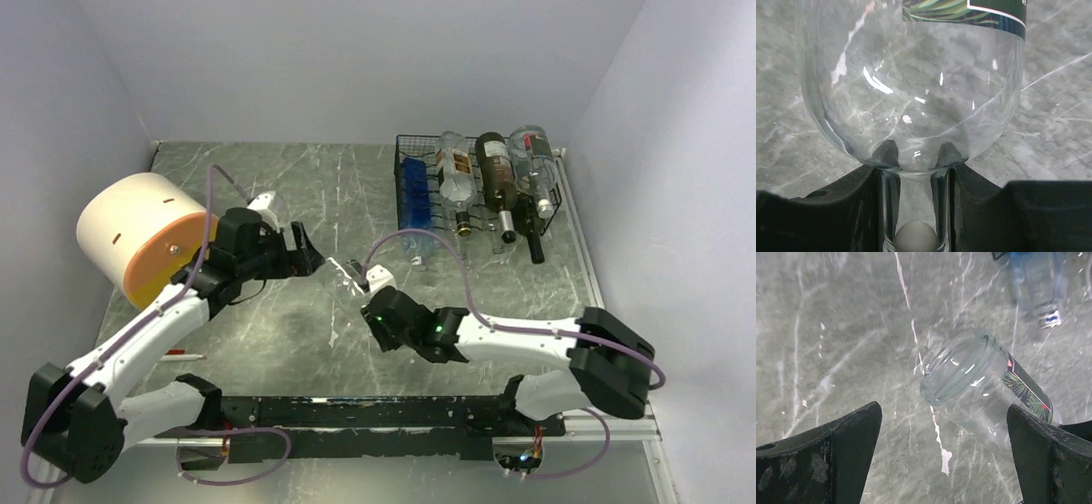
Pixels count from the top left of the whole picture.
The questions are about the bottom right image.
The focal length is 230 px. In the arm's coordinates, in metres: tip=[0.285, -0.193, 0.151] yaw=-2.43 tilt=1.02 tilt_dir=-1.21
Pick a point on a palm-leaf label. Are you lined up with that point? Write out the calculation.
Palm-leaf label: pixel (1026, 392)
Spot straight below the gripper: (889, 397)
Offset right in the image ~ 0.095 m
Offset up in the image ~ 0.008 m
Image right, in the arm's axes = (cos(yaw), sin(yaw)) = (cos(-2.43), sin(-2.43)) = (-0.757, -0.653)
Image up, in the arm's axes = (-sin(yaw), cos(yaw)) = (0.653, -0.757)
Move = offset right * image right + offset up * image up = 0.095 * (-0.757, -0.653) + 0.008 * (0.653, -0.757) = (-0.067, -0.068) m
Target = tip + move = (0.285, -0.193) + (-0.067, -0.068) = (0.218, -0.261) m
Length of the move = sqrt((-0.067)**2 + (-0.068)**2) = 0.095 m
Lined up (within 0.02 m)? 0.095 >= 0.02, so no
